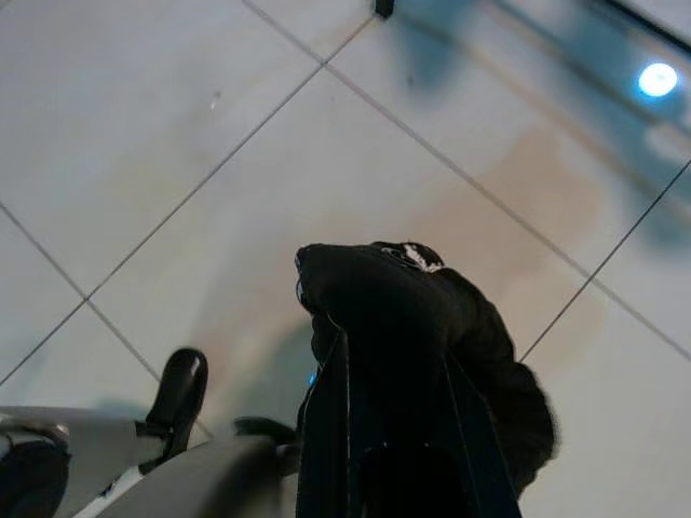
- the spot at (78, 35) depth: 831 mm
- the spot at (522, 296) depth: 642 mm
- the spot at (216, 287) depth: 670 mm
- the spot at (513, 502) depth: 65 mm
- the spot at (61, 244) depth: 687 mm
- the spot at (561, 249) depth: 652 mm
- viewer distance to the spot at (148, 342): 658 mm
